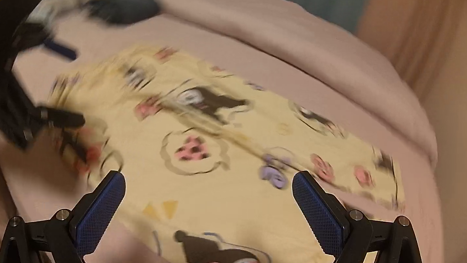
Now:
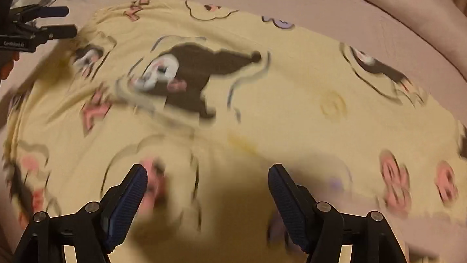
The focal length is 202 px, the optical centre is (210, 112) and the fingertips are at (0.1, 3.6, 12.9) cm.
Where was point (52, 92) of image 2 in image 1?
[103, 89]
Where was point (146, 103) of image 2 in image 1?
[189, 110]
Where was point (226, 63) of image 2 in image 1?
[228, 101]
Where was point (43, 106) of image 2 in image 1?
[95, 95]
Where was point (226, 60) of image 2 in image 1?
[227, 100]
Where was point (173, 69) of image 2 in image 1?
[200, 98]
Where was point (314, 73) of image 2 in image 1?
[273, 113]
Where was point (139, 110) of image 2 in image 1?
[184, 114]
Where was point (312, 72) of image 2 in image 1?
[272, 113]
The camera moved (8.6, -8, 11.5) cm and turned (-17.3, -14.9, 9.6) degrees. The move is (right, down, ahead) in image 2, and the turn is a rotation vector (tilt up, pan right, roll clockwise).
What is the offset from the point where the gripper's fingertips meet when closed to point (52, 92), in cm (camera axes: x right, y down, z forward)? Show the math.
Same point in image 1: (103, 89)
Lens distortion: too large to triangulate
Depth by eye ~ 18.6 cm
Right of the camera ~ -18.8 cm
Down from the camera ~ -2.4 cm
Offset = (right, down, depth) - fingertips = (-18.8, -2.4, 18.6) - (0.1, 3.6, 12.9) = (-18.9, -6.0, 5.7) cm
Between the fingers? no
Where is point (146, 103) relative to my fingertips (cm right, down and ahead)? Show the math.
Same point in image 1: (189, 110)
Lens distortion: small
Corrected for the turn = (189, 110) rotated by (17.3, 14.9, -9.6) degrees = (237, 46)
Disparity in x = 237 - 146 = 91 px
Pixels from centre = 237 - 210 = 27 px
Depth = (focal length * move right - pixels from centre * move ahead) / disparity = (202 * 8.6 - 27 * 11.5) / 91 = (1737.2 - 310.5) / 91 = 1426.7 / 91 = 15.7 cm
Right of the camera ~ -5.2 cm
Down from the camera ~ -0.8 cm
Offset = (right, down, depth) - fingertips = (-5.2, -0.8, 15.7) - (0.1, 3.6, 12.9) = (-5.3, -4.4, 2.8) cm
Between the fingers? no
